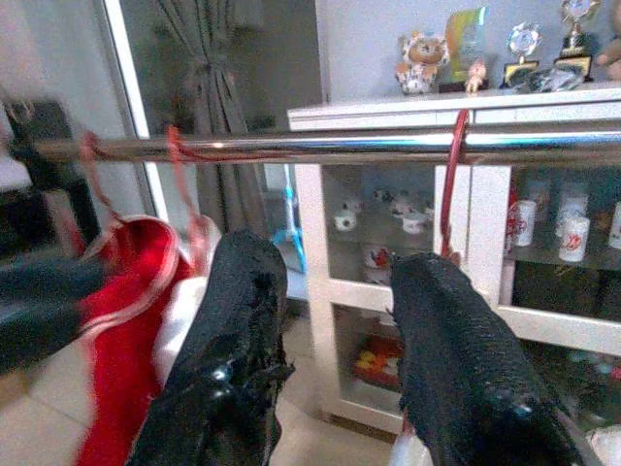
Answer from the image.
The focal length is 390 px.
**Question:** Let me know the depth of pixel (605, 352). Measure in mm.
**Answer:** 747

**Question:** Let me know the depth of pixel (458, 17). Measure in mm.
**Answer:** 988

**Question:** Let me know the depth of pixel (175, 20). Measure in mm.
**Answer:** 1457

